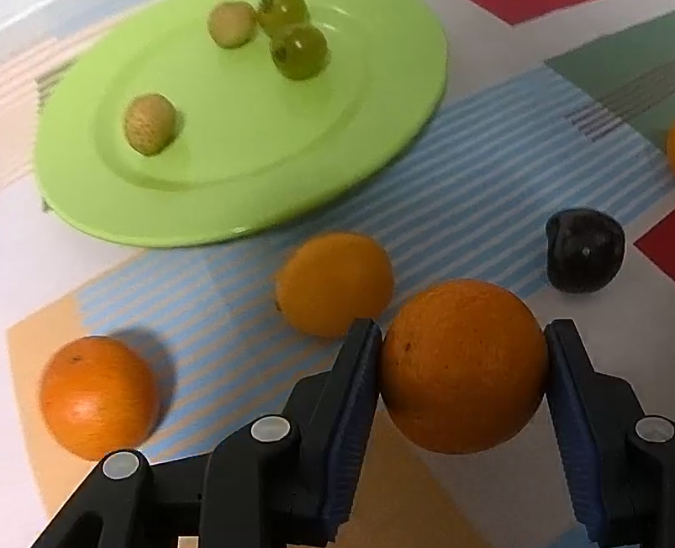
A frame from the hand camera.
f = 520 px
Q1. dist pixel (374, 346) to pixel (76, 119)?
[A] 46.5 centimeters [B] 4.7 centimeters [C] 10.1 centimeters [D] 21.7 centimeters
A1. D

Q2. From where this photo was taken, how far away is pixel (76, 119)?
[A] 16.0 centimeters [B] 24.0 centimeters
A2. B

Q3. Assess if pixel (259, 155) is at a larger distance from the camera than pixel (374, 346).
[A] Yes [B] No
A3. A

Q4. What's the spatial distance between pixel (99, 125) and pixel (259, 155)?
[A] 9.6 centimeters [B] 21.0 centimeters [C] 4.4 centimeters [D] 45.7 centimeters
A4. A

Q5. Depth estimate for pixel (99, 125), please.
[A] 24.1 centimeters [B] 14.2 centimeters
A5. A

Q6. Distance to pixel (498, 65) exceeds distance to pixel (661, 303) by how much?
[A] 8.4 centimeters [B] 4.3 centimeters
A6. A

